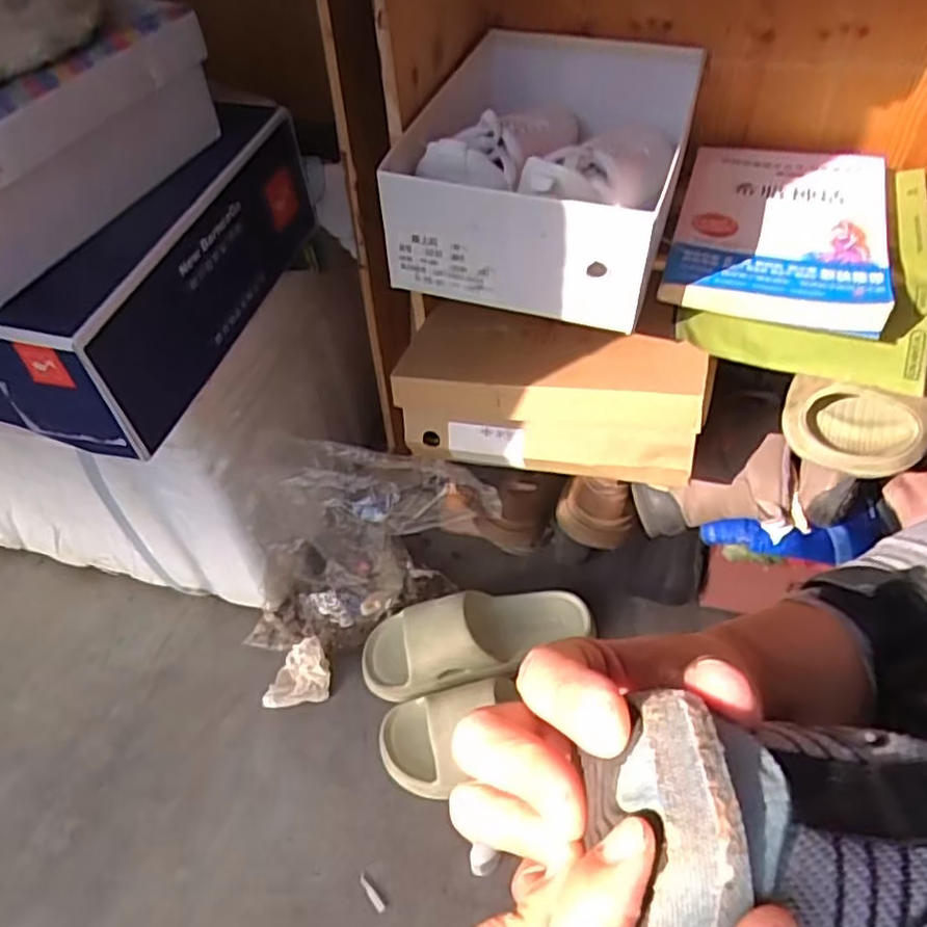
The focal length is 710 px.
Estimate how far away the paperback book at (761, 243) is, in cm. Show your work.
Edge pixels: (657, 294), (894, 294)
Actual size parallel to the image plane ≈ 20.4 cm
Apparent size = 894 - 657 = 237 px
Depth = focal length × actual size / apparent size = 710 × 20.4 / 237 = 61.1 cm
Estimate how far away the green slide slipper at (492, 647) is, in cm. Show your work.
Edge pixels: (361, 665), (587, 606)
Actual size parallel to the image plane ≈ 25.8 cm
Apparent size = √((587 - 361)² + (665 - 606)²) = 234 px
Depth = focal length × actual size / apparent size = 710 × 25.8 / 234 = 78.3 cm
